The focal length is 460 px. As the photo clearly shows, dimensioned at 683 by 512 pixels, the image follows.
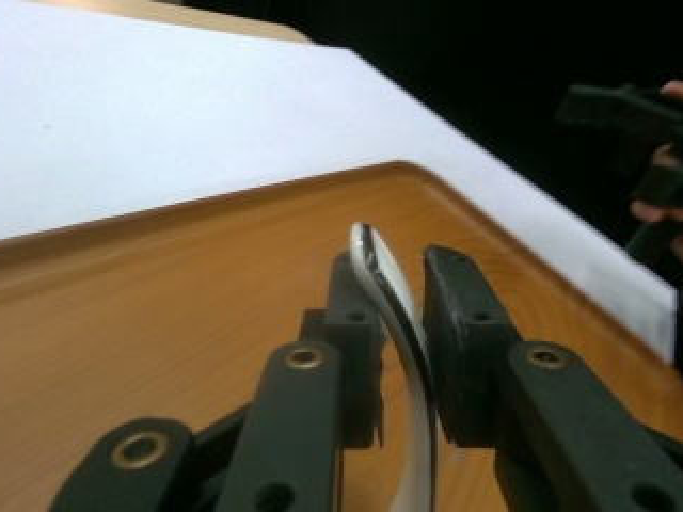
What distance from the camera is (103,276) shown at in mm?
180

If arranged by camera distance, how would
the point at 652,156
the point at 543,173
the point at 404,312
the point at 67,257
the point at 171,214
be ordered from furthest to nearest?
1. the point at 543,173
2. the point at 652,156
3. the point at 171,214
4. the point at 67,257
5. the point at 404,312

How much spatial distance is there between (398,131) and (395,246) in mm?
215

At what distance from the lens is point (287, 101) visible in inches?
15.69

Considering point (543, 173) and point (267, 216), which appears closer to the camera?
point (267, 216)

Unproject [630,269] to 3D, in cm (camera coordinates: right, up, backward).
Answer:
(30.2, -1.4, -47.2)

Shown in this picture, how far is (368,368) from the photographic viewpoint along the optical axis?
0.075 metres

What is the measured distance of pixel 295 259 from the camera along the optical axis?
24.0 cm

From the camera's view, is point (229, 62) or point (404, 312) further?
point (229, 62)

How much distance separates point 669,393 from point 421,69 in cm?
110.8

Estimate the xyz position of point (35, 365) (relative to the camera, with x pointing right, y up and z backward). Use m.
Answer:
(-0.095, -0.034, -0.145)

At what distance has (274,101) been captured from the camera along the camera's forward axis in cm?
38.6

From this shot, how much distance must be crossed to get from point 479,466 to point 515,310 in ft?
0.438

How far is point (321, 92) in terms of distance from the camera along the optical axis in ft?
1.489

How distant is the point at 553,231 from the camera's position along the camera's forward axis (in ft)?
1.493

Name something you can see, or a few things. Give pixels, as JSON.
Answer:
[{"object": "handle", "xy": [387, 289]}]

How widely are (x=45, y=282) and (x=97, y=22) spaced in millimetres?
269

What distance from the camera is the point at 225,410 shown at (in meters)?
0.161
